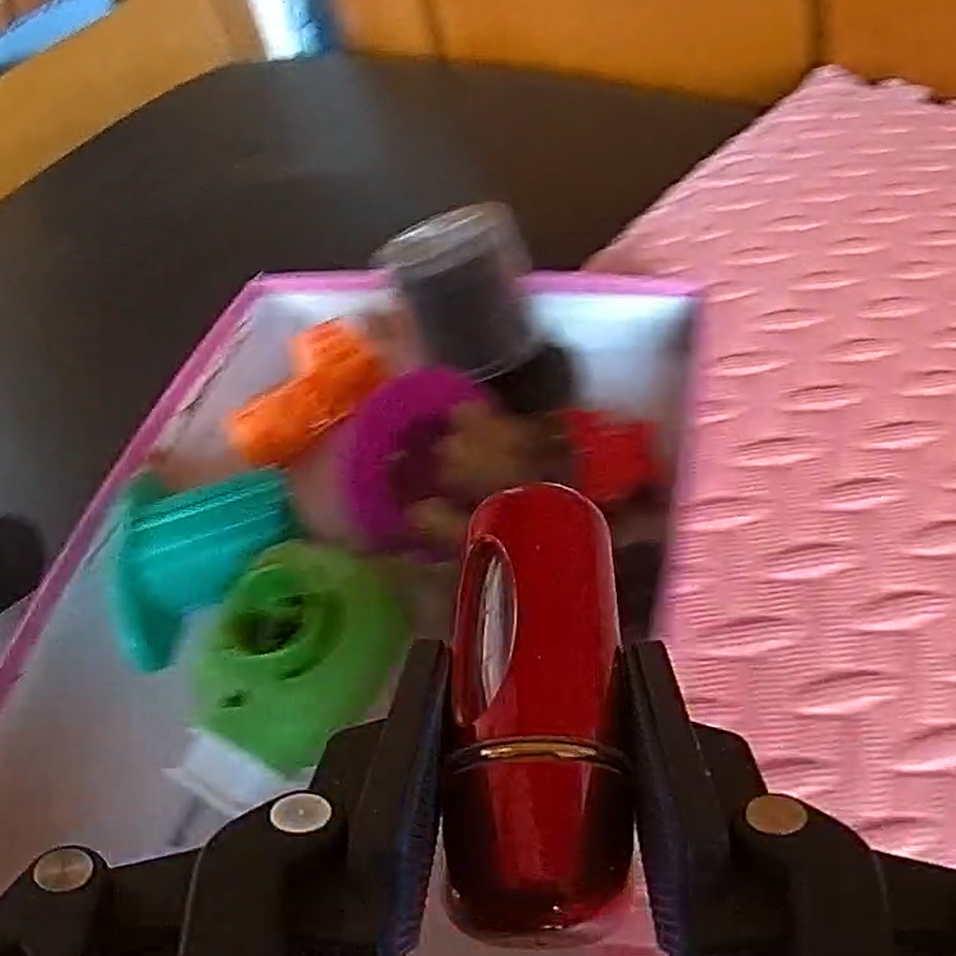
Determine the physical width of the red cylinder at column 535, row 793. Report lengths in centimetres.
My estimate is 2.3 centimetres.
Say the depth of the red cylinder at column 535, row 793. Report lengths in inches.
Close to 3.7 inches.
